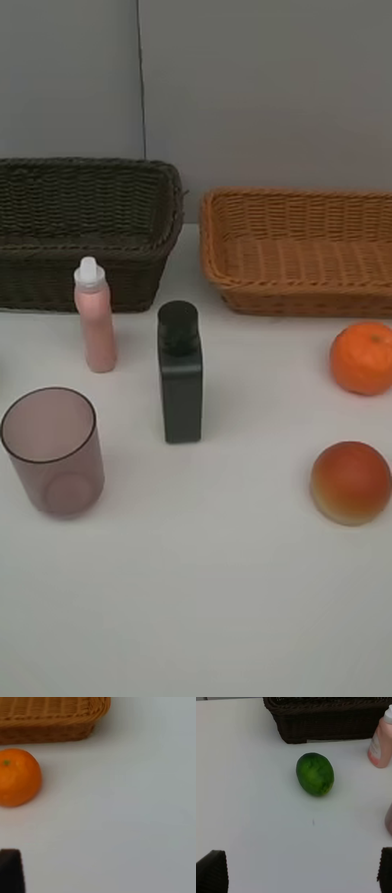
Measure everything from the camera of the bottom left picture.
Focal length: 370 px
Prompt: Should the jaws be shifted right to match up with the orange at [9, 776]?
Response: No.

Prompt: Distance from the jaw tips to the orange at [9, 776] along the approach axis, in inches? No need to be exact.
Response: 12 in.

